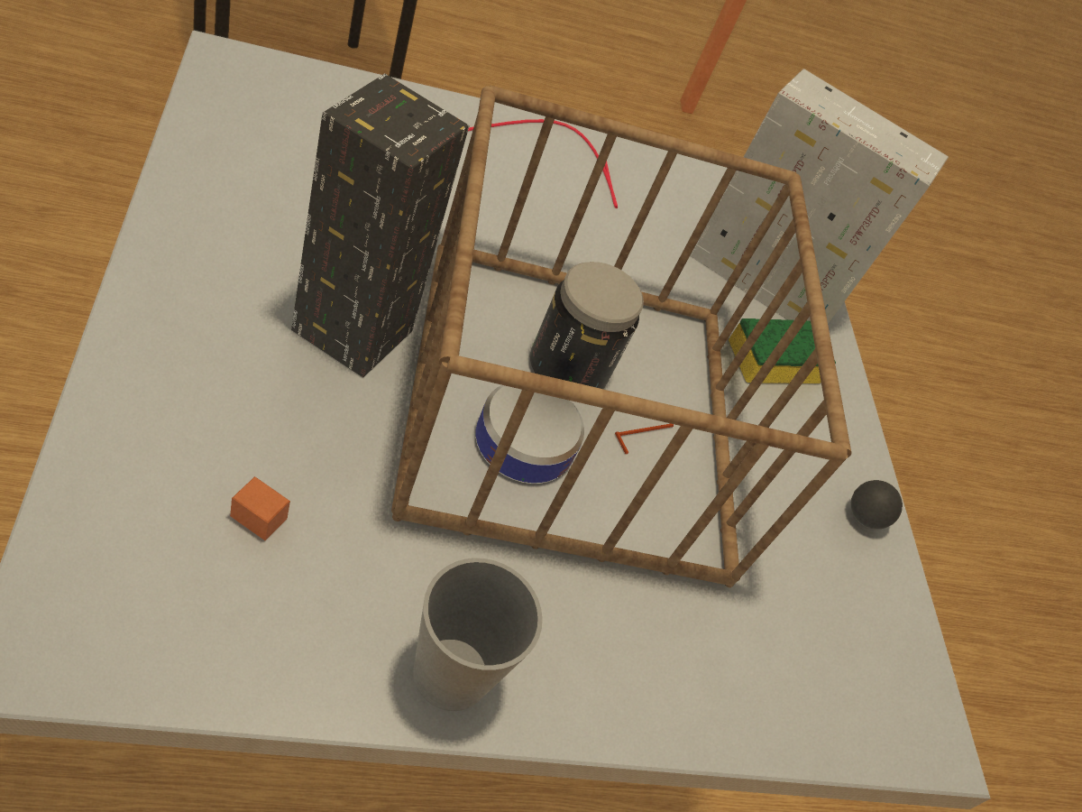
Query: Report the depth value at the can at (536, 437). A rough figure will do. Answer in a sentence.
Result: From where the picture was taken, the can at (536, 437) is about 797 mm away.
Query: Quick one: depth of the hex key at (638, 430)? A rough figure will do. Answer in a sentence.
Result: The depth of the hex key at (638, 430) is 875 mm.
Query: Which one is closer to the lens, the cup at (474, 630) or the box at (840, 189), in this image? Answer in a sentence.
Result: Between the cup at (474, 630) and the box at (840, 189), the one more in the foreground is the cup.
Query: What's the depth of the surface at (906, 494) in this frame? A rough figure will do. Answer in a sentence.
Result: The surface at (906, 494) is at a depth of 2173 mm.
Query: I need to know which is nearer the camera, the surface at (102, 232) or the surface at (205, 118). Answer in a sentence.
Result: Between the surface at (102, 232) and the surface at (205, 118), the one more in the foreground is the surface at (205, 118).
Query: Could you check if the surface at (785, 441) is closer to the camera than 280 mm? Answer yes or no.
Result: No
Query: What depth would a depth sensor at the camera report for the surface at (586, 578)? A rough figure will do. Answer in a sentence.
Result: The surface at (586, 578) sits 771 mm from the camera.
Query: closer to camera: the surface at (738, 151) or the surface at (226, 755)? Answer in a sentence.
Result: Of the two, the surface at (738, 151) and the surface at (226, 755), the one nearest the camera is the surface at (226, 755).
